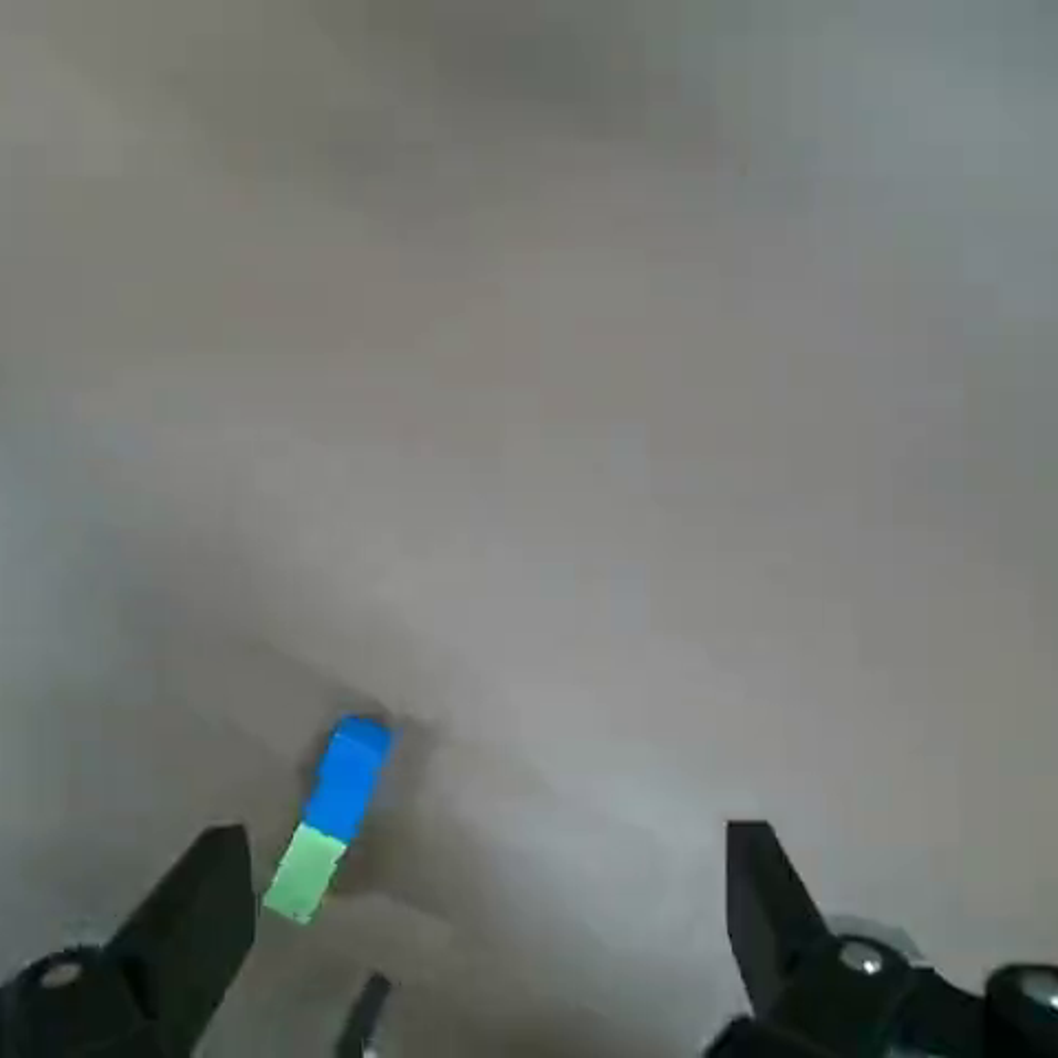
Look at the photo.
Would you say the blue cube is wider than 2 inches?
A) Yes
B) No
B)
